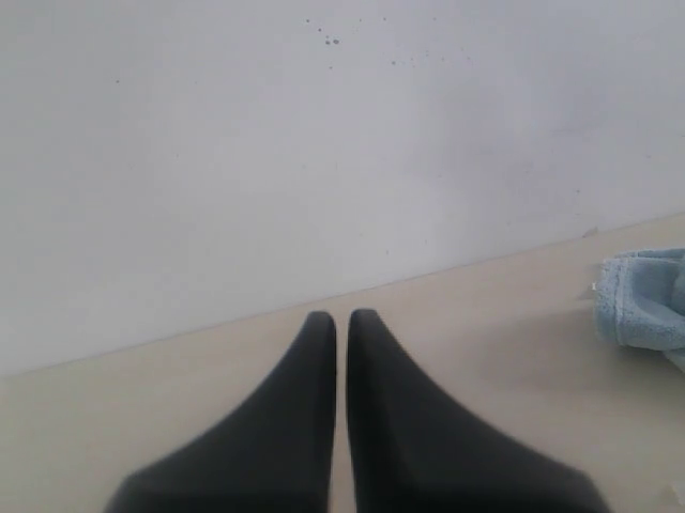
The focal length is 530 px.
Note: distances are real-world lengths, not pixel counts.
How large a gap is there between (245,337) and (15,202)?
320mm

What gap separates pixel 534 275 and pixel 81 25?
1.939 feet

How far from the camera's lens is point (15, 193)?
63.5 cm

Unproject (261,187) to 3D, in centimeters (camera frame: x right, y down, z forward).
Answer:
(-9.9, -5.7, 65.9)

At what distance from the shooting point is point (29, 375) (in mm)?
714

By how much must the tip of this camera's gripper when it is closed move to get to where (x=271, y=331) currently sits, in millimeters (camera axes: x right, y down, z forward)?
(-90, 95, 552)

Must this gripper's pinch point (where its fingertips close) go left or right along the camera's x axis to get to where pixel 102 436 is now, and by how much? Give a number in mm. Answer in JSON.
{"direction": "left", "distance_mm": 243}

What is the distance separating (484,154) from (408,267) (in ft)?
0.591

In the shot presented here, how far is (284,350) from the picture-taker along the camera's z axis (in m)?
0.619

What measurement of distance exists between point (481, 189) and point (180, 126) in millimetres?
383

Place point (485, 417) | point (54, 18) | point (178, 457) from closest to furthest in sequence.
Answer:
point (178, 457)
point (485, 417)
point (54, 18)

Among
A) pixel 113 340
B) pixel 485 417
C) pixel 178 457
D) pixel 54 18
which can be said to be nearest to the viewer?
pixel 178 457

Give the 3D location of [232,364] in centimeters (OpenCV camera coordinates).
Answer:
(-12.5, 15.4, 61.5)

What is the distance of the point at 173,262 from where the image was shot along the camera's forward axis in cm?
68.6

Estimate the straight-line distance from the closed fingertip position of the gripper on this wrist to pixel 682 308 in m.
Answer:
0.428

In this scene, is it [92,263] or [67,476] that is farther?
[92,263]

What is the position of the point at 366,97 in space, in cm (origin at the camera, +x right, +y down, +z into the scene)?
(3.1, -16.1, 62.8)

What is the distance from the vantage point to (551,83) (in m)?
0.641

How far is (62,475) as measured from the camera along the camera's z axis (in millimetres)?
497

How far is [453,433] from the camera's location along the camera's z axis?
6.8cm

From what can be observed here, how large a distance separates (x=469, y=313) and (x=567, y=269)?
0.480ft

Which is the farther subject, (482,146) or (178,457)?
(482,146)

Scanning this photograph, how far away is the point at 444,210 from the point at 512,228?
9.9 centimetres

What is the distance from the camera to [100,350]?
724mm

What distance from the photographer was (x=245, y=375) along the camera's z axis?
23.01 inches

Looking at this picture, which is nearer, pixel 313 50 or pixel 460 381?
pixel 460 381

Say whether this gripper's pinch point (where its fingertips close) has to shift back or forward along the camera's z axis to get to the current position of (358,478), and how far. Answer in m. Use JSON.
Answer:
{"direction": "back", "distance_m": 0.022}
